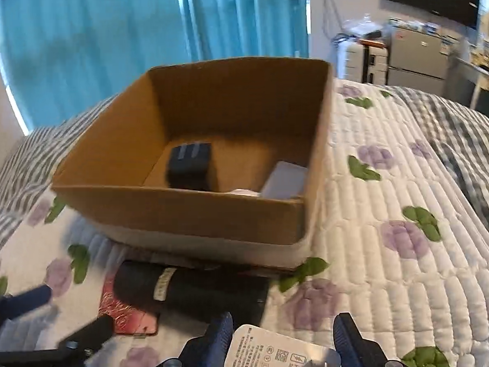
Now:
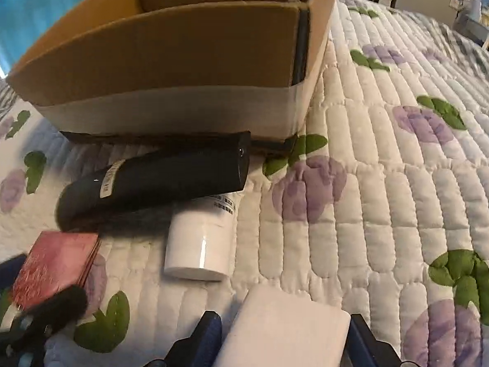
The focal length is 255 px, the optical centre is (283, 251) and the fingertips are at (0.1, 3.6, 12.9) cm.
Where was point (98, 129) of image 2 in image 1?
[141, 244]
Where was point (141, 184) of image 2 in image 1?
[187, 298]
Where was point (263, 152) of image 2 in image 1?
[278, 273]
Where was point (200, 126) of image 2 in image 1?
[228, 256]
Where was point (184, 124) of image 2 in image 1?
[215, 254]
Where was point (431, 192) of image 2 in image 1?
[405, 303]
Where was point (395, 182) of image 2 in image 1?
[377, 297]
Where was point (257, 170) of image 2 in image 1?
[274, 287]
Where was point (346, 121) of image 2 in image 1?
[342, 244]
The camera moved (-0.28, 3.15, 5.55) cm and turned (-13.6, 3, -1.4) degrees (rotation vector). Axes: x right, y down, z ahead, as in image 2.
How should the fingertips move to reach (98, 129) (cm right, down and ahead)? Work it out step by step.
Match in image 1: (141, 244)
Lens distortion: too large to triangulate
Depth by eye ≈ 13.3 cm
Right of the camera ≈ -13.5 cm
Down from the camera ≈ -8.8 cm
Offset = (right, down, depth) - fingertips = (-13.5, -8.8, 13.3) - (0.1, 3.6, 12.9) = (-13.6, -12.4, 0.4) cm
Between the fingers? no
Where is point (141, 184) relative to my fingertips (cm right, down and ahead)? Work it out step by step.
Match in image 1: (187, 298)
Lens distortion: too large to triangulate
Depth by eye ≈ 11.5 cm
Right of the camera ≈ -7.4 cm
Down from the camera ≈ -3.5 cm
Offset = (right, down, depth) - fingertips = (-7.4, -3.5, 11.5) - (0.1, 3.6, 12.9) = (-7.5, -7.1, -1.4) cm
Between the fingers? no
